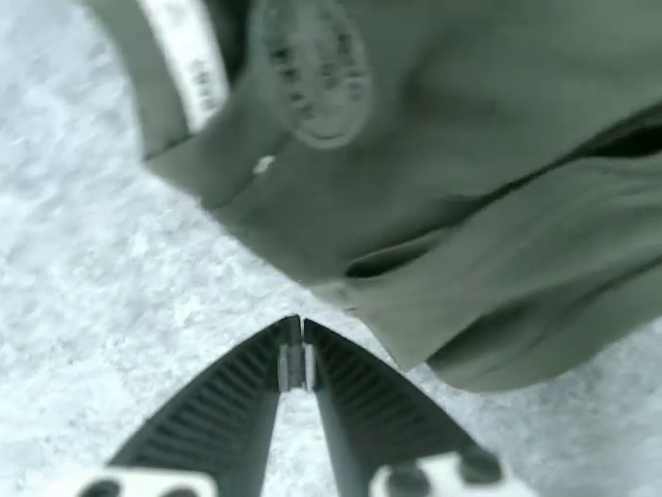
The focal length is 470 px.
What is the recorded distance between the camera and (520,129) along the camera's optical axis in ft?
0.43

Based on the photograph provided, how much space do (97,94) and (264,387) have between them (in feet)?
0.32

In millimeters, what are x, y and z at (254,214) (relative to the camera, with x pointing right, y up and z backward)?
(-21, 10, -130)

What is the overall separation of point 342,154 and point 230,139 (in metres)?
0.03

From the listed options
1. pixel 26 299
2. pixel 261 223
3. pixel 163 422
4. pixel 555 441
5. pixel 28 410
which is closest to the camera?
pixel 163 422

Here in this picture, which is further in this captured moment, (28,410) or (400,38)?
(28,410)

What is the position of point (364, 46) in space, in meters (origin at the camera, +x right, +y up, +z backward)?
(0.009, 0.050, -0.115)

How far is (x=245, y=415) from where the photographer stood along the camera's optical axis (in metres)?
0.09

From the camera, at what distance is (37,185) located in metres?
0.14

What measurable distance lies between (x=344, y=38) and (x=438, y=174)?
0.04 m

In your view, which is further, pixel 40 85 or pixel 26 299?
pixel 26 299

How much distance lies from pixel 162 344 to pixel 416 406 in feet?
0.36

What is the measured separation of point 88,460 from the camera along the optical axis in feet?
0.64

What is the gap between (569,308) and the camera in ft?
0.54

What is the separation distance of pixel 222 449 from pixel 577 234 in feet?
0.39

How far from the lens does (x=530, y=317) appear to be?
164 mm

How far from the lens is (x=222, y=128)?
0.368ft

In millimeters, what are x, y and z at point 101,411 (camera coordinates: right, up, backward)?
(-89, -63, -184)

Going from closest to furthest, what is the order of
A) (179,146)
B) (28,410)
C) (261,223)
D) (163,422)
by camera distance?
1. (163,422)
2. (179,146)
3. (261,223)
4. (28,410)

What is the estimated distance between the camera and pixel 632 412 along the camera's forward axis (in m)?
0.20

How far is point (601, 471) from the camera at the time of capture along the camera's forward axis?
213 mm

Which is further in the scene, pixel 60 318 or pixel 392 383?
pixel 60 318

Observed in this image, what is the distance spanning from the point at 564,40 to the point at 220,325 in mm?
138
